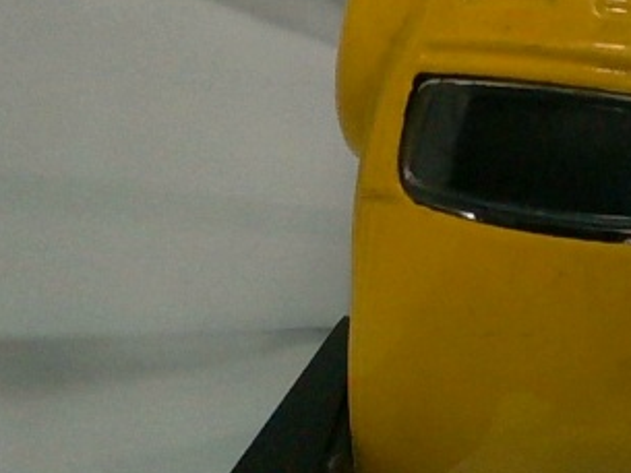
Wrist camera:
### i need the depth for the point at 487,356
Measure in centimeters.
7.4 centimeters.

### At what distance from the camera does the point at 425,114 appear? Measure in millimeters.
73 millimeters.

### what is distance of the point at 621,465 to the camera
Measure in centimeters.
7.6 centimeters.

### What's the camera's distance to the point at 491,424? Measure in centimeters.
7.7 centimeters.

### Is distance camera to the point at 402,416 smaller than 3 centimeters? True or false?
False.

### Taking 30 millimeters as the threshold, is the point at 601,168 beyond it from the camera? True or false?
True.

